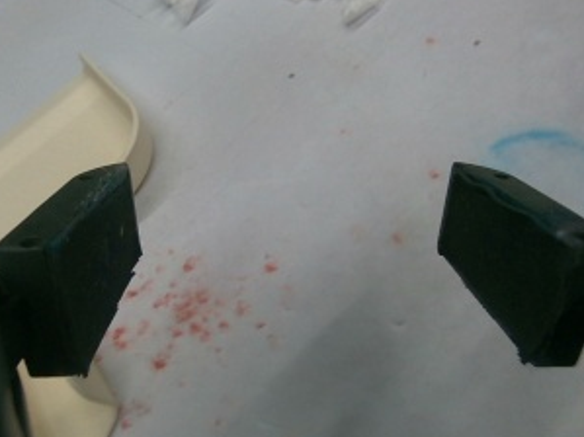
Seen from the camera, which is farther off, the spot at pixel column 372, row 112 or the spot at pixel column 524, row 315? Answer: the spot at pixel column 372, row 112
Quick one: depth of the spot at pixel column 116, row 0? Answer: roughly 10.6 inches
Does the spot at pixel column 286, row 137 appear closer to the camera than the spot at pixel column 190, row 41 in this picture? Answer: yep
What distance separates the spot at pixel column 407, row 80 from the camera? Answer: roughly 7.2 inches
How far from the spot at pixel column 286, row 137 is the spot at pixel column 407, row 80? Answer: roughly 2.2 inches
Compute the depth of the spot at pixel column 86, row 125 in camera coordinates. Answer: roughly 8.4 inches
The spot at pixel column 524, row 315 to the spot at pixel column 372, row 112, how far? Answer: roughly 4.5 inches
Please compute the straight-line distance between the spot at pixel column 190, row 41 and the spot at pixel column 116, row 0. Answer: roughly 3.3 inches
